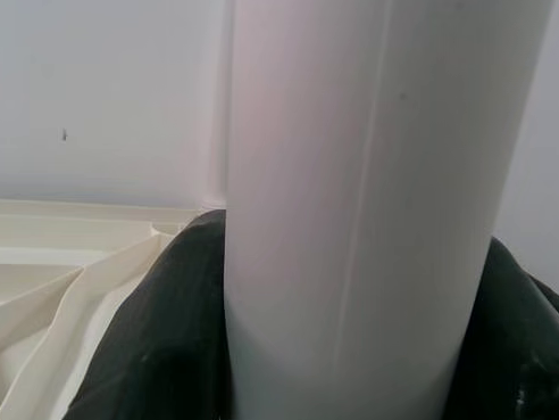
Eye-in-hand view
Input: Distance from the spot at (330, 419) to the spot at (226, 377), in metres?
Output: approximately 0.016 metres
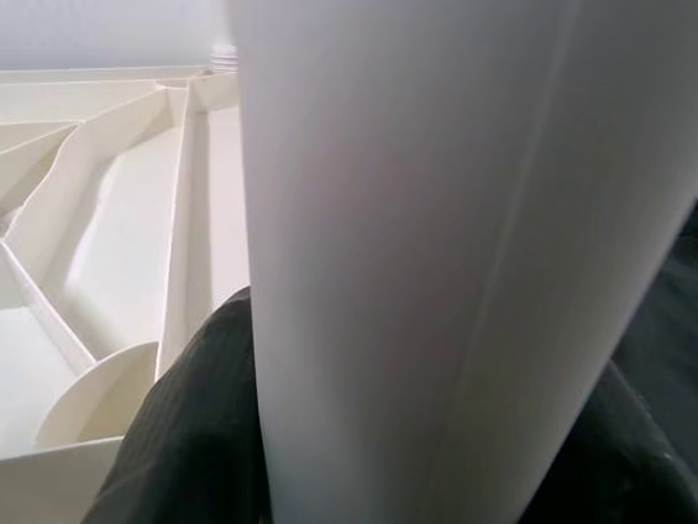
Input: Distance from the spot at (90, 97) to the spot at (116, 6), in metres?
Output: approximately 0.114 metres
